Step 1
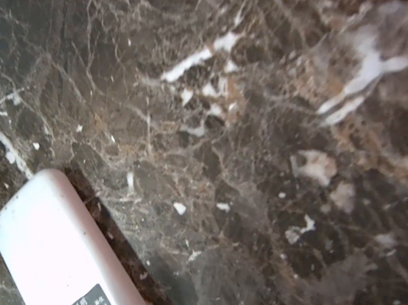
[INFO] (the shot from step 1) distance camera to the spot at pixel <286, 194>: 5.3 inches.
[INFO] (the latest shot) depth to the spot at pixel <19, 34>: 6.6 inches.
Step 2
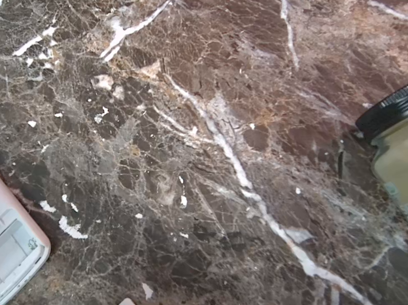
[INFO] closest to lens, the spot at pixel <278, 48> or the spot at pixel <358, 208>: The spot at pixel <358, 208>.
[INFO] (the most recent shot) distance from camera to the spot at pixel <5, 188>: 5.9 inches.
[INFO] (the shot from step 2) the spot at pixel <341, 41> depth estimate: 9.3 inches.
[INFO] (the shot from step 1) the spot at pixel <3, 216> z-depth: 5.1 inches.
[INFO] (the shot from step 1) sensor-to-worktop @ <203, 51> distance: 5.9 inches.
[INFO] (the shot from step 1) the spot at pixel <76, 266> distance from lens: 4.8 inches.
